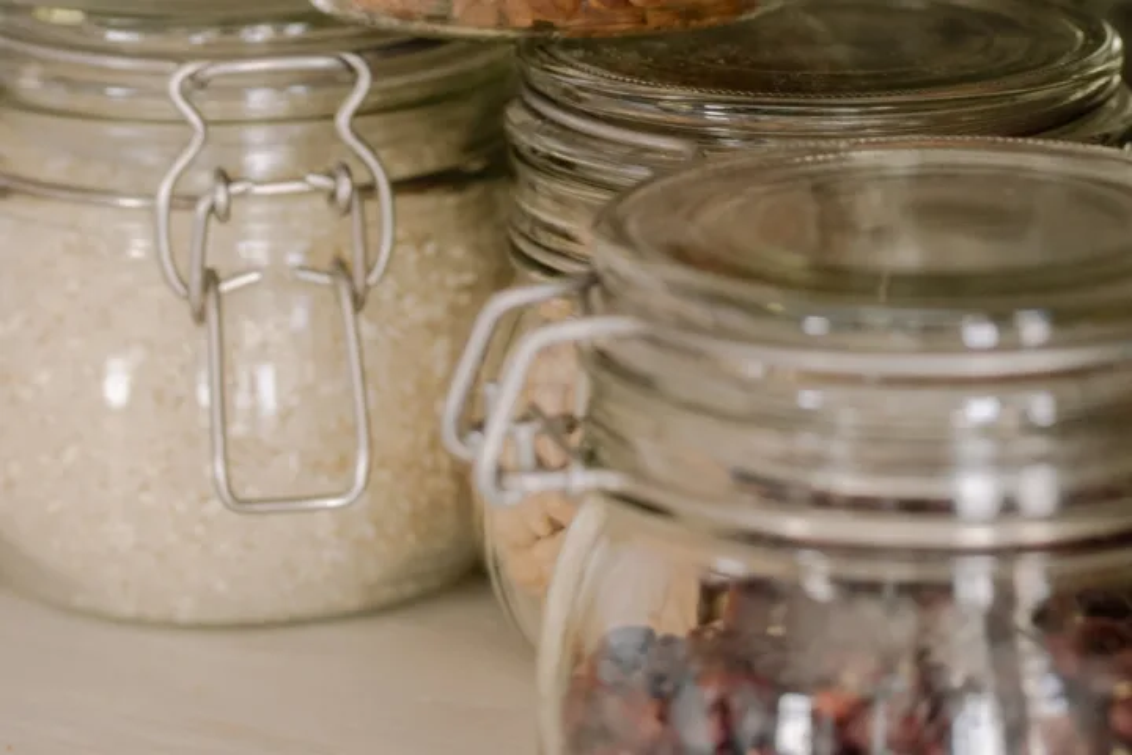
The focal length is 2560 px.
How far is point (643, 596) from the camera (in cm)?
37.1
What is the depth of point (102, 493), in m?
0.48
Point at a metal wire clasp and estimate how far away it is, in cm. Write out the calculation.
Pixel: (337, 277)
Opposite edges: (268, 60), (286, 510)
Size in pixels = √((286 - 268)² + (510 - 60)²) = 450 px
True size ≈ 8.0 cm
Distance from the camera = focal length · true size / size in pixels = 2560 · 8.0 / 450 = 45.5 cm
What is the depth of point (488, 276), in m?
0.49
